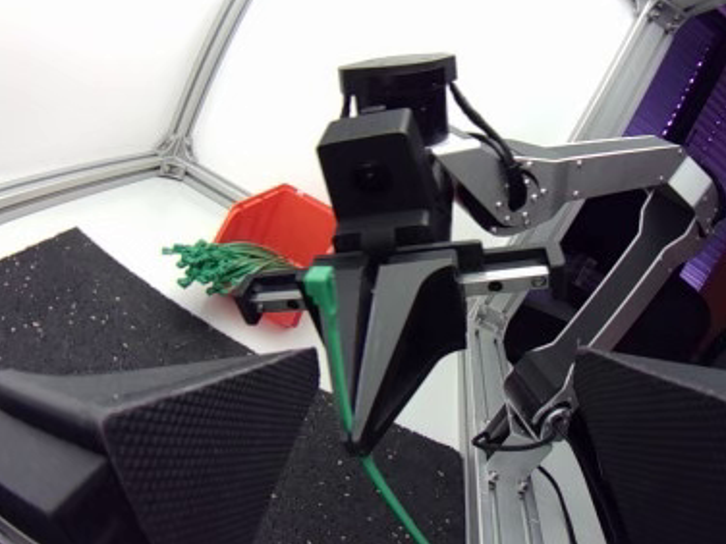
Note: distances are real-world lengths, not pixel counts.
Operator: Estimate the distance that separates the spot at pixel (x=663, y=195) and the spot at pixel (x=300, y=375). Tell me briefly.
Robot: About 43.7 cm apart.
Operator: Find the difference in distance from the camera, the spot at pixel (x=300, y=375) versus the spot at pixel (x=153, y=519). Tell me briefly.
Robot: 4.7 cm.
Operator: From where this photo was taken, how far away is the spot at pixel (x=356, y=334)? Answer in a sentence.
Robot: Its depth is about 16.5 cm.
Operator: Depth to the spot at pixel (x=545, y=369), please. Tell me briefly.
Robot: Maybe 42.6 cm.
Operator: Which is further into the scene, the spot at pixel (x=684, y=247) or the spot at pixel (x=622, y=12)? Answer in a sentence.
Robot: The spot at pixel (x=622, y=12) is the farther one.
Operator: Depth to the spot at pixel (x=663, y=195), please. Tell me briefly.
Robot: About 37.1 cm.
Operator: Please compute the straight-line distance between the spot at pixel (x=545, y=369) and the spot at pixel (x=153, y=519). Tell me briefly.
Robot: Just about 44.4 cm.
